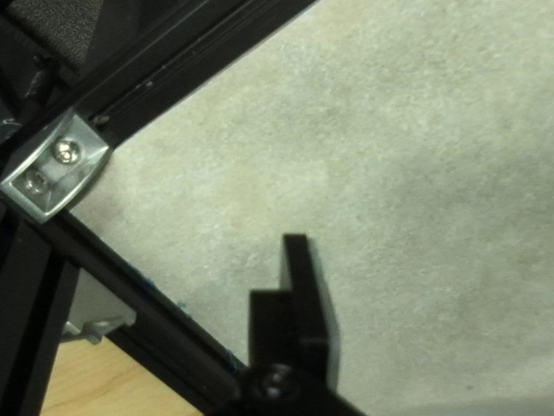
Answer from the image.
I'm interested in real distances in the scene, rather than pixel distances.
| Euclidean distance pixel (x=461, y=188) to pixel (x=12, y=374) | 16.2 centimeters |
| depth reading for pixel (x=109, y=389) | 30.1 centimeters |
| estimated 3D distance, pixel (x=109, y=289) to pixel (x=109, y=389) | 8.4 centimeters |
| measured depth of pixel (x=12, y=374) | 18.0 centimeters |
